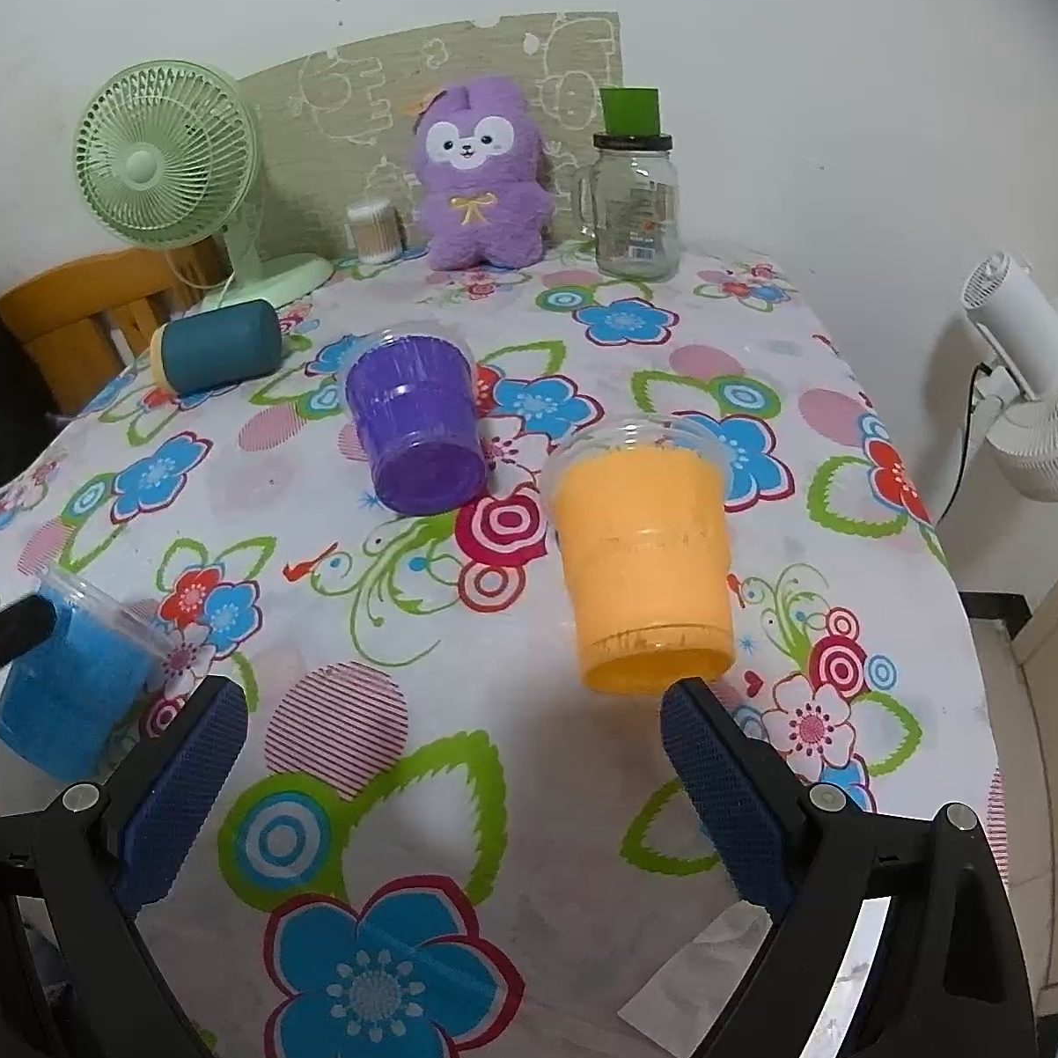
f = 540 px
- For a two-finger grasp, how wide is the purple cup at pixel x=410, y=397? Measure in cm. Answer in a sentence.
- From the image, the width of the purple cup at pixel x=410, y=397 is estimated at 5.8 centimetres.
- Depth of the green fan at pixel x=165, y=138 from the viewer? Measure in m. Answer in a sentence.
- Looking through the camera, the green fan at pixel x=165, y=138 is about 0.354 metres away.
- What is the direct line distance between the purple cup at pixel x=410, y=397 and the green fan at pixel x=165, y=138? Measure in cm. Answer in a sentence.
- distance from the purple cup at pixel x=410, y=397 to the green fan at pixel x=165, y=138 is roughly 40.9 centimetres
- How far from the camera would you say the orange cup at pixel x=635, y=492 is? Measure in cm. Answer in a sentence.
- The camera is separated from the orange cup at pixel x=635, y=492 by 17.0 centimetres.
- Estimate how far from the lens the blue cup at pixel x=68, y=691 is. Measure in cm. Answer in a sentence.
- Measured from the camera, the blue cup at pixel x=68, y=691 is 17.5 centimetres away.
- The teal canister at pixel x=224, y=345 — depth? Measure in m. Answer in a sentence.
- The camera sees the teal canister at pixel x=224, y=345 at a depth of 0.395 metres.
